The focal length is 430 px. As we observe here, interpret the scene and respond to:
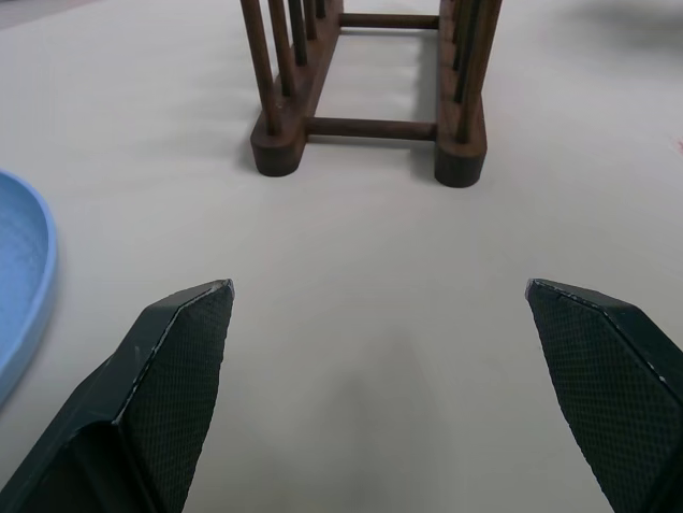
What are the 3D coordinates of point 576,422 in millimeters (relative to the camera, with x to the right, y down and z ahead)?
(46, 33, 83)

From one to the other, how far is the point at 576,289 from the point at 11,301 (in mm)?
196

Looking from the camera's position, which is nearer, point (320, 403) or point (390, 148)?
point (320, 403)

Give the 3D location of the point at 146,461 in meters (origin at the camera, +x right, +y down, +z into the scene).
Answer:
(-0.028, 0.030, 0.061)

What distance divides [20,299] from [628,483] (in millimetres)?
200

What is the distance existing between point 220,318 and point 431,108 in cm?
21.4

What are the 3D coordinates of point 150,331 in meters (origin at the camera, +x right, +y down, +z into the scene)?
(-0.032, 0.013, 0.070)

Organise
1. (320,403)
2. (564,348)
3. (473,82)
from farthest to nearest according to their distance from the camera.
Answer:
(473,82), (320,403), (564,348)

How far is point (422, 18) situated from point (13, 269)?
1.013 ft

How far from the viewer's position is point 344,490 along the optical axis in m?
0.116

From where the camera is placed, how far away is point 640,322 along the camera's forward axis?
0.235 feet

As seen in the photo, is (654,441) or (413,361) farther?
(413,361)

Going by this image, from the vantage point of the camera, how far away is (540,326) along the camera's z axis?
0.316 ft

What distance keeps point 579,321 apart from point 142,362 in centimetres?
7.8

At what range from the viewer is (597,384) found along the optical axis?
7.6 centimetres

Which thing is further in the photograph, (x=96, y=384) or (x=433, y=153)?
(x=433, y=153)

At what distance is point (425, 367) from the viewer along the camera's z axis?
0.143 metres

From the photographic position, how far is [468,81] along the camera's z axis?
0.187 m

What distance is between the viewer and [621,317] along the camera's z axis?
0.238ft

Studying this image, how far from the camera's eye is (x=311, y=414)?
5.18 inches

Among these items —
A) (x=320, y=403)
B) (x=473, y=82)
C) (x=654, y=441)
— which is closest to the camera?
(x=654, y=441)

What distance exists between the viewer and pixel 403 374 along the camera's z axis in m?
0.142
